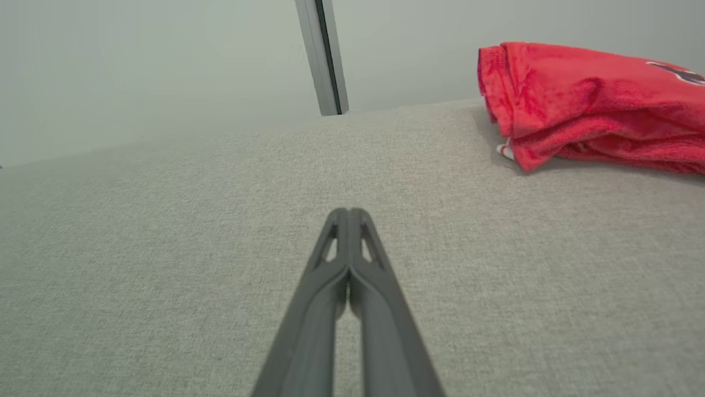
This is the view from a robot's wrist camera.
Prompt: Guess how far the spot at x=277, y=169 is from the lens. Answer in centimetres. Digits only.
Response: 32.4

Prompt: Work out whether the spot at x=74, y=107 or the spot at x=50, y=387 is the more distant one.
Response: spot at x=74, y=107

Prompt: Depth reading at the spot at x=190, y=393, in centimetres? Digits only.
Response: 16.8

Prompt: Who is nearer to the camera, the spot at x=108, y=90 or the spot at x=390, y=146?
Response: spot at x=390, y=146

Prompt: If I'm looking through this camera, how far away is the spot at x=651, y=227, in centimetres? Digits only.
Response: 20.3

